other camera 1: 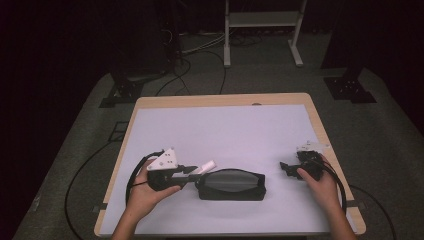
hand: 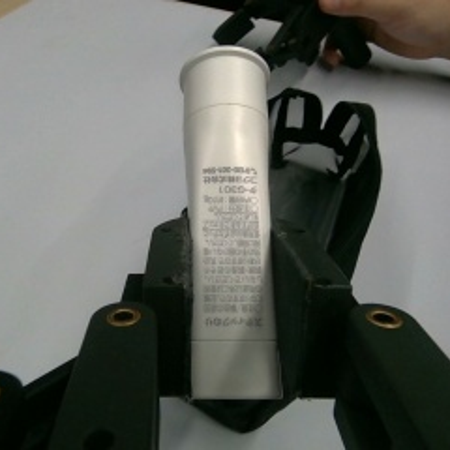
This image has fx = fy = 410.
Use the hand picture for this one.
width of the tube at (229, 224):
1.9 cm
